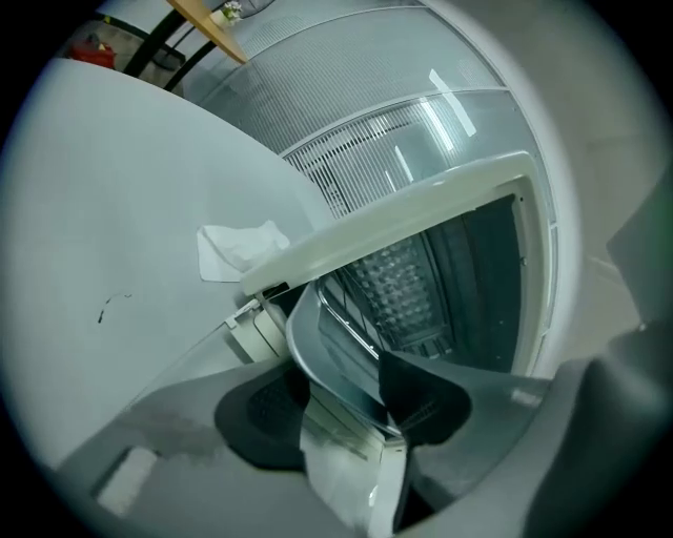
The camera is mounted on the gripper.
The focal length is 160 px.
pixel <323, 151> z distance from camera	756 millimetres
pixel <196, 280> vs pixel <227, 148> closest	pixel <196, 280>
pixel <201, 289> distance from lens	99 millimetres
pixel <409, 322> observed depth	373 millimetres
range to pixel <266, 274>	108 millimetres
